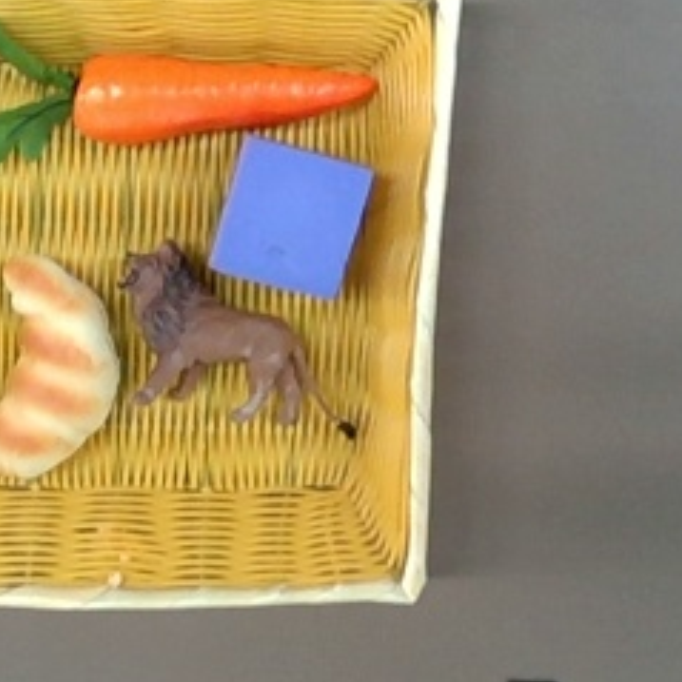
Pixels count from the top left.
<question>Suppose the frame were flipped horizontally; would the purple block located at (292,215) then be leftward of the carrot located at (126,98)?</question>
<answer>Yes.</answer>
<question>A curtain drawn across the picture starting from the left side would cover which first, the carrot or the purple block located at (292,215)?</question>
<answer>The carrot.</answer>
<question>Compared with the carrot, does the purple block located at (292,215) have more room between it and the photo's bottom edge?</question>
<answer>No.</answer>
